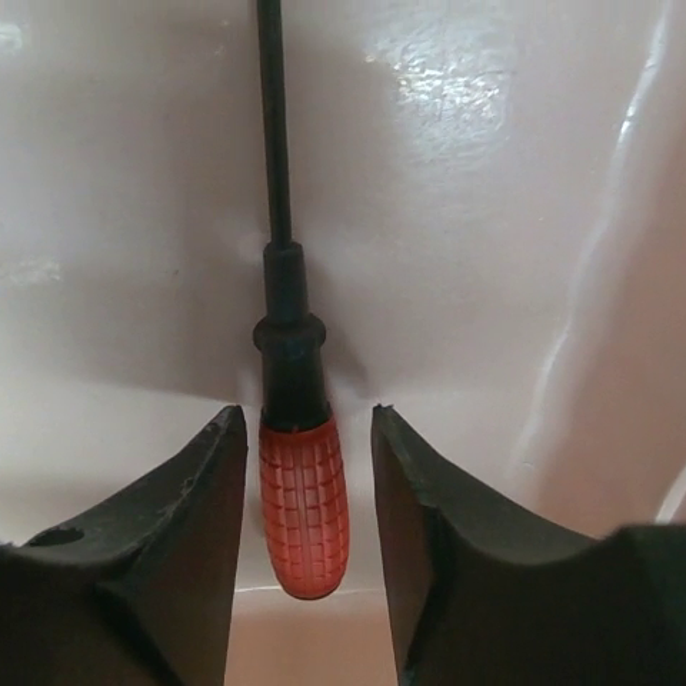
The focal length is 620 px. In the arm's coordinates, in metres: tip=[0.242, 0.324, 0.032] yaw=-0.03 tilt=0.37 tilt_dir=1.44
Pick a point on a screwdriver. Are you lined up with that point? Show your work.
Screwdriver: pixel (305, 503)
Spot straight below the gripper: (311, 422)
Offset right in the image ≈ -0.002 m
Offset up in the image ≈ -0.015 m
Image right, in the arm's axes = (cos(yaw), sin(yaw)) = (cos(-0.03), sin(-0.03)) = (1.000, -0.030)
Image up, in the arm's axes = (-sin(yaw), cos(yaw)) = (0.030, 1.000)
Move = offset right · image right + offset up · image up = -0.002 · (1.000, -0.030) + (-0.015) · (0.030, 1.000) = (-0.002, -0.015) m
Target = tip + move = (0.242, 0.324) + (-0.002, -0.015) = (0.240, 0.309) m
Length of the move = √((-0.002)² + (-0.015)²) = 0.015 m
Lined up (within 0.02 m)? 0.015 < 0.02, so yes
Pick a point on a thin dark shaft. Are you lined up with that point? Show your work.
Thin dark shaft: pixel (276, 50)
Spot straight below the gripper: (311, 422)
Offset right in the image ≈ -0.005 m
Offset up in the image ≈ 0.082 m
Image right, in the arm's axes = (cos(yaw), sin(yaw)) = (cos(-0.03), sin(-0.03)) = (1.000, -0.030)
Image up, in the arm's axes = (-sin(yaw), cos(yaw)) = (0.030, 1.000)
Move = offset right · image right + offset up · image up = -0.005 · (1.000, -0.030) + 0.082 · (0.030, 1.000) = (-0.003, 0.082) m
Target = tip + move = (0.242, 0.324) + (-0.003, 0.082) = (0.239, 0.406) m
Length of the move = √((-0.003)² + 0.082²) = 0.082 m
Lined up (within 0.02 m)? 0.082 ≥ 0.02, so no
